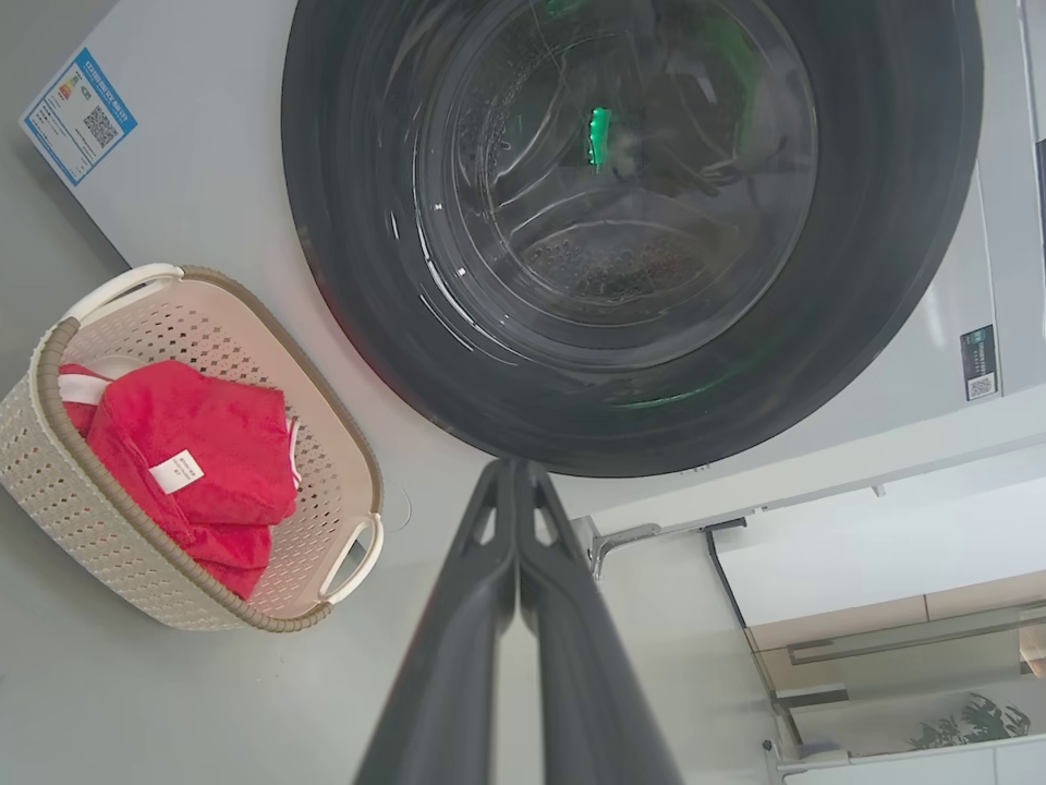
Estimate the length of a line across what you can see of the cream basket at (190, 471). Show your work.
Physical size ≈ 25.2 cm
Opposite edges: (90, 572), (305, 357)
Apparent size = √((305 − 90)² + (572 − 357)²) = 304 px
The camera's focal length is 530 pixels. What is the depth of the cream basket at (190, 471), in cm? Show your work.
Depth = focal length × physical size / apparent size = 530 × 25.2 / 304 = 43.9 cm
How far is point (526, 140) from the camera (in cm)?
46.1
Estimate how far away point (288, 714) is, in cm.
58.8
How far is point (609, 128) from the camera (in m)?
0.439
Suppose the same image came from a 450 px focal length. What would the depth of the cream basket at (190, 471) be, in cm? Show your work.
Depth = focal length × physical size / apparent size = 450 × 25.2 / 304 = 37.3 cm
